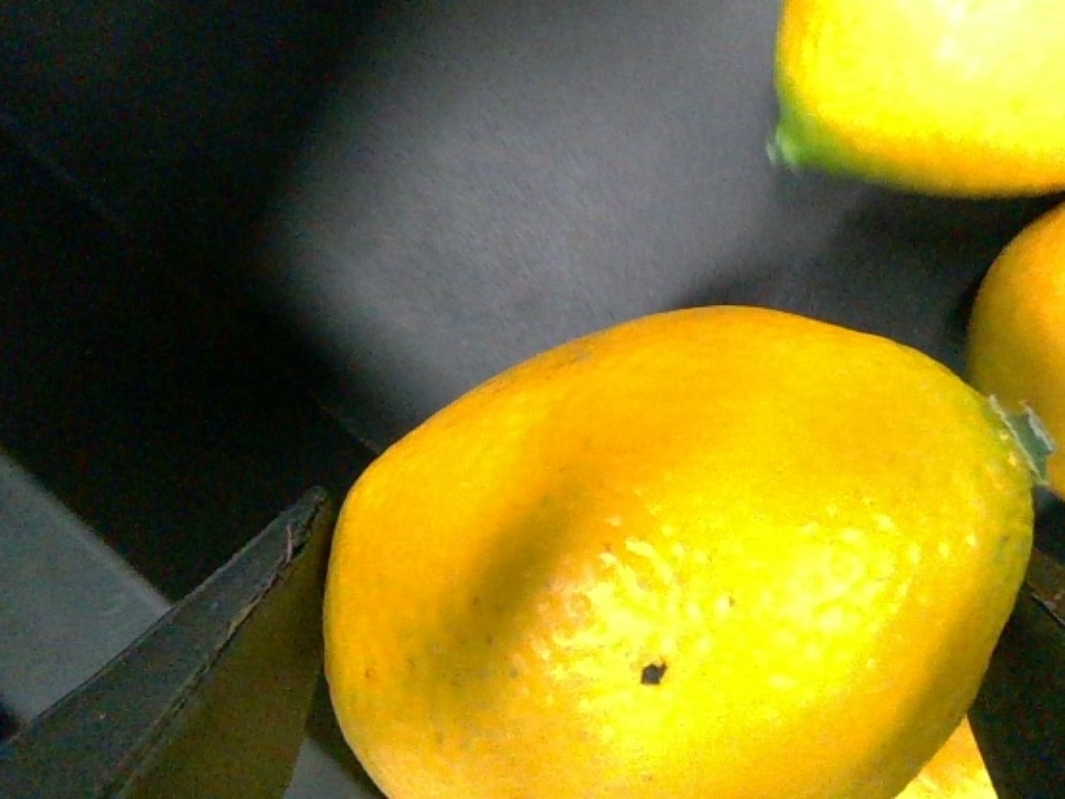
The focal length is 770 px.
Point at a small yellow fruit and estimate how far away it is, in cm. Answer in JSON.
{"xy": [707, 554], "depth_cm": 6.7}
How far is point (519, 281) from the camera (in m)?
0.185
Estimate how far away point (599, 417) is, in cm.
7.5
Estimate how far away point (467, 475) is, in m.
0.078
